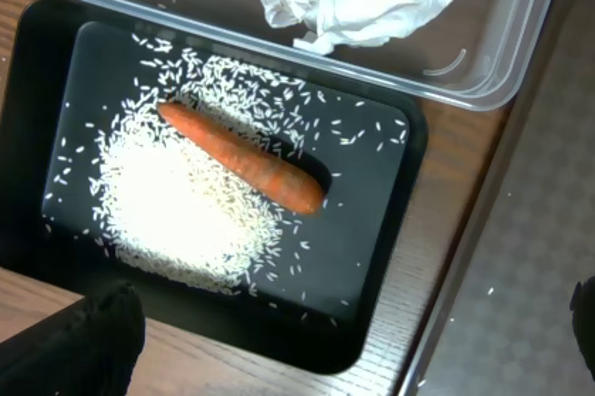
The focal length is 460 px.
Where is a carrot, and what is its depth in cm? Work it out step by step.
Position in the image: (273, 176)
Edges: (160, 114), (320, 204)
Size in pixels = √((320 - 160)² + (204 - 114)²) = 184 px
Real size ≈ 12.7 cm
Depth = focal length × real size / size in pixels = 460 × 12.7 / 184 = 31.8 cm
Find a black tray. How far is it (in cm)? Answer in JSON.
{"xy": [77, 54], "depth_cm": 33.3}
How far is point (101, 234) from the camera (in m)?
0.34
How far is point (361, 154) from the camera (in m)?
0.32
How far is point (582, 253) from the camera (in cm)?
31.1
